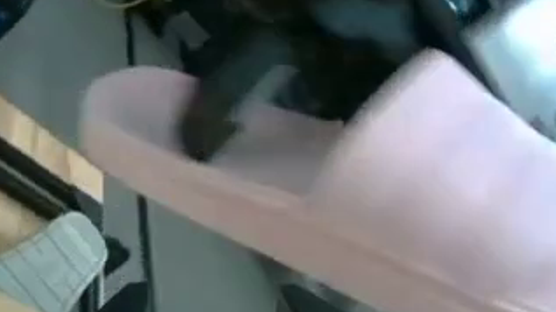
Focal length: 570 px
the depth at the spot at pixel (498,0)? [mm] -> 4855 millimetres
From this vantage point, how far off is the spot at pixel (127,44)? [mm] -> 4072 millimetres
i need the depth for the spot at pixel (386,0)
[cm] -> 24.7 centimetres
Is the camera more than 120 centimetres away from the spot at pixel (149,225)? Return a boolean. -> true
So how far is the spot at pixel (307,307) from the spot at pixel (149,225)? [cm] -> 281.4 centimetres
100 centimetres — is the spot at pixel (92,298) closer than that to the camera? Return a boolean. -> true
